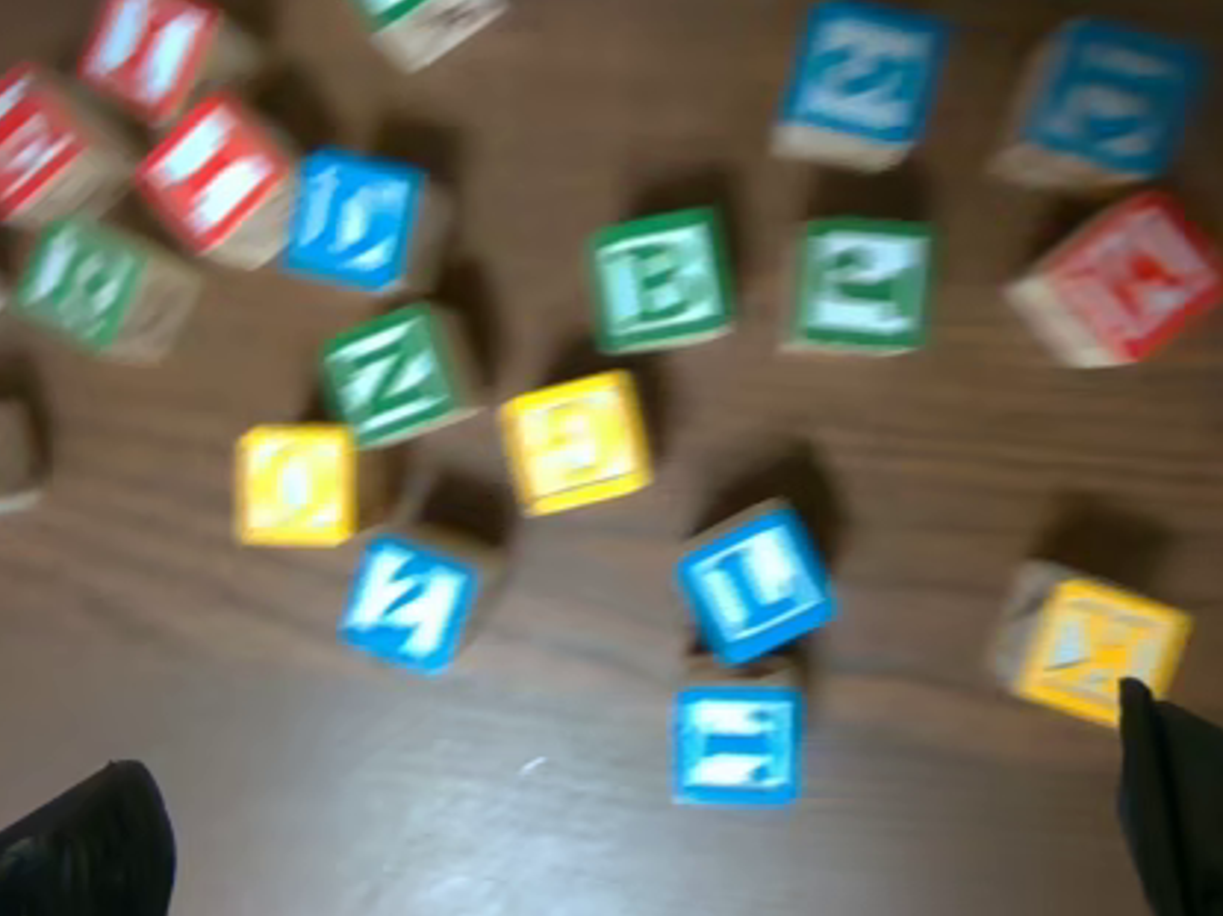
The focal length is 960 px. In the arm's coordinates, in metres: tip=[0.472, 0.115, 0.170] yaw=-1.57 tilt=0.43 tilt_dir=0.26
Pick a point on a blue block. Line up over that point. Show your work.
Blue block: at (732, 720)
Going straight down, the gripper lands at: (678, 595)
Offset right in the picture ≈ 0.014 m
Offset up in the picture ≈ -0.031 m
Picture right, in the arm's axes = (cos(yaw), sin(yaw)) = (cos(-1.57), sin(-1.57)) = (0.001, -1.000)
Picture up, in the arm's axes = (-sin(yaw), cos(yaw)) = (1.000, 0.001)
Move = offset right × picture right + offset up × picture up = 0.014 × (0.001, -1.000) + (-0.031) × (1.000, 0.001) = (-0.031, -0.014) m
Target = tip + move = (0.472, 0.115) + (-0.031, -0.014) = (0.441, 0.101) m
Length of the move = √((-0.031)² + (-0.014)²) = 0.034 m
Already lined up (within 0.02 m)? 0.034 ≥ 0.02, so no
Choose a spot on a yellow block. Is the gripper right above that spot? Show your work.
Yellow block: at (570, 422)
Going straight down, the gripper lands at: (678, 595)
Offset right in the picture ≈ -0.027 m
Offset up in the picture ≈ 0.043 m
Picture right, in the arm's axes = (cos(yaw), sin(yaw)) = (cos(-1.57), sin(-1.57)) = (0.001, -1.000)
Picture up, in the arm's axes = (-sin(yaw), cos(yaw)) = (1.000, 0.001)
Move = offset right × picture right + offset up × picture up = -0.027 × (0.001, -1.000) + 0.043 × (1.000, 0.001) = (0.043, 0.027) m
Target = tip + move = (0.472, 0.115) + (0.043, 0.027) = (0.515, 0.142) m
Length of the move = √(0.043² + 0.027²) = 0.051 m
Lined up (within 0.02 m)? 0.051 ≥ 0.02, so no
